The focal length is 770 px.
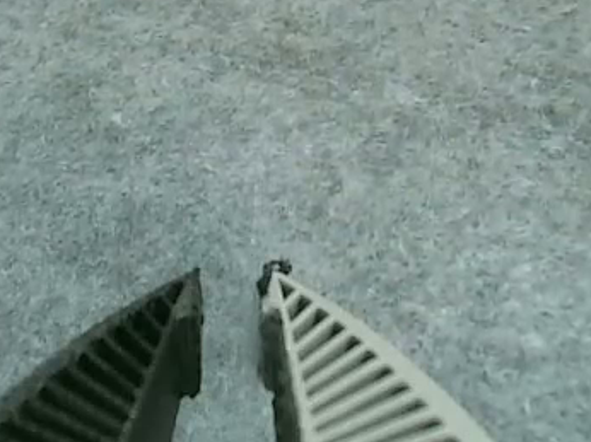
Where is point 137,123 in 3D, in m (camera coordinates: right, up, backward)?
(-0.048, 0.030, -0.231)

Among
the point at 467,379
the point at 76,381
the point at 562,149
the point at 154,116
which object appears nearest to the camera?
the point at 76,381

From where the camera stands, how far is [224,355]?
0.636 feet

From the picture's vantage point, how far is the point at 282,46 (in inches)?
9.26

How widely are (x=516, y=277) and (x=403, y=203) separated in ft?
0.107

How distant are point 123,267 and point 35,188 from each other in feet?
0.138

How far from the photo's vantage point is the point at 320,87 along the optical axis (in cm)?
22.6

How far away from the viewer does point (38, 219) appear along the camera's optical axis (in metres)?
0.221

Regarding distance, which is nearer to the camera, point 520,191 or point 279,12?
point 520,191

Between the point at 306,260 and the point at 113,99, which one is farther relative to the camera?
the point at 113,99

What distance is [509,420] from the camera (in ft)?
0.583

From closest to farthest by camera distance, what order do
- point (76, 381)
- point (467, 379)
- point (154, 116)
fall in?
point (76, 381) → point (467, 379) → point (154, 116)

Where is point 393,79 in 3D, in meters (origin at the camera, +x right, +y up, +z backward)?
(0.028, 0.041, -0.223)

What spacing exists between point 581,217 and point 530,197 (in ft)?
0.041

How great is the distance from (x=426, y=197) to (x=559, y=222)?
32mm

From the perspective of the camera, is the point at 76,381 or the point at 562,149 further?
the point at 562,149

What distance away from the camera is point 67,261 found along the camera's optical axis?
0.700 ft

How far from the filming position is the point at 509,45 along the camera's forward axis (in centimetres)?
22.2

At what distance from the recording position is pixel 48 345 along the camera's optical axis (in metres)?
0.203

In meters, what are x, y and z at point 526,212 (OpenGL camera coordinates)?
(0.057, 0.002, -0.199)

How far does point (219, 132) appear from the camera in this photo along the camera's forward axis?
22.5 centimetres
